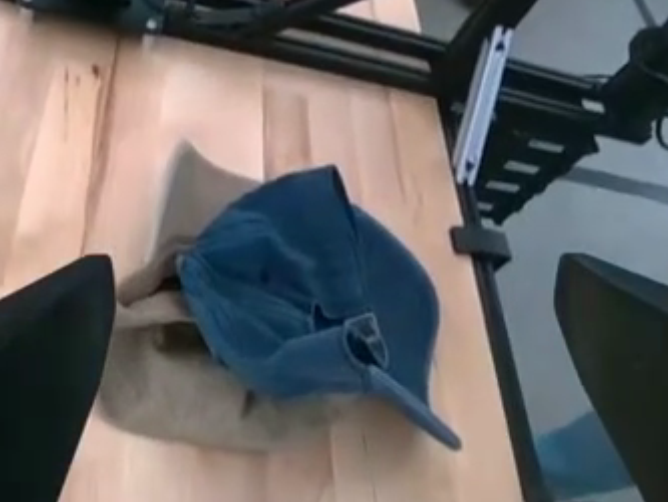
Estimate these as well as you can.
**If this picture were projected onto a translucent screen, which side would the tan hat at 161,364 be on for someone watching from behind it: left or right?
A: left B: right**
B

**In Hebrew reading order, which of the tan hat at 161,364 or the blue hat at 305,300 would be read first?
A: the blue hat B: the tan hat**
A

